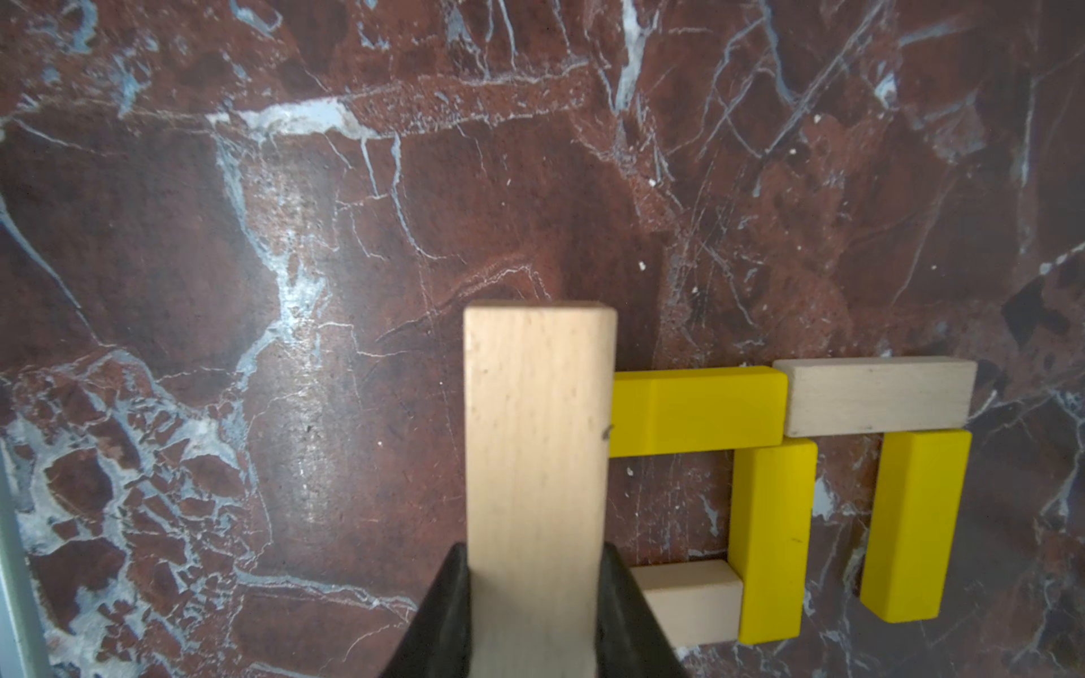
| viewer distance to the yellow bar at (680, 411) (m) | 0.153 |
| the yellow block at (924, 460) maximum length (m) | 0.090 |
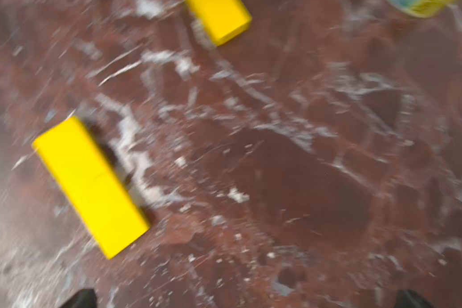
| viewer distance to the yellow block at (67, 149) (m) | 0.205 |
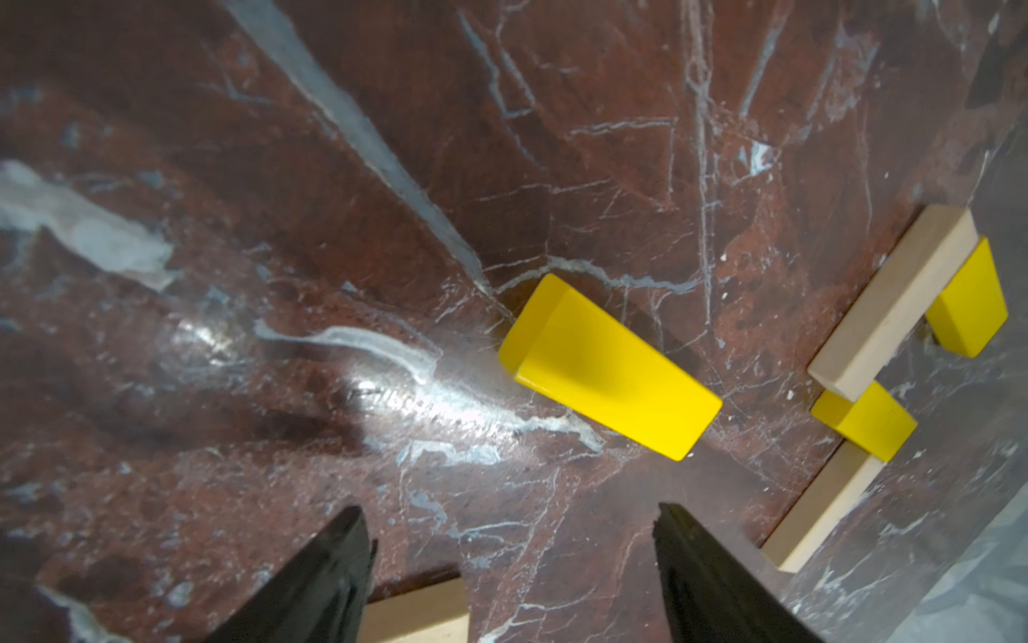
| viewer distance to the yellow block at (569, 351) (m) | 0.105 |
